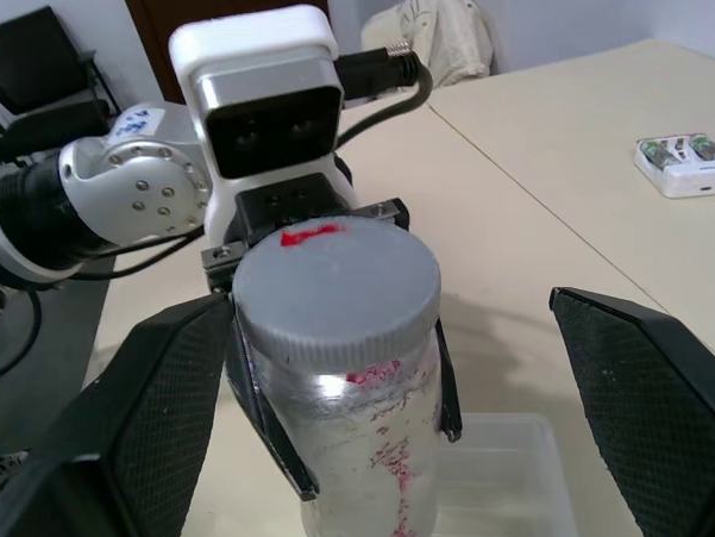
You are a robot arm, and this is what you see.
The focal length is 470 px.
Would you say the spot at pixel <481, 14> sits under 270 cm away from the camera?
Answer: Yes
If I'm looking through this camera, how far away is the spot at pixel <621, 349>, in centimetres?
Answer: 7.7 cm
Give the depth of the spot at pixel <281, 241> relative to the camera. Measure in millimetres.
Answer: 117 mm
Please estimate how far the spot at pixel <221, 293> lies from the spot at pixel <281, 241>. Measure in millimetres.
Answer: 25 mm
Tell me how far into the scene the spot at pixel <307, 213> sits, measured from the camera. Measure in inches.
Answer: 6.4 in
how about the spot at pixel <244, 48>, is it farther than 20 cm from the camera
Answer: No
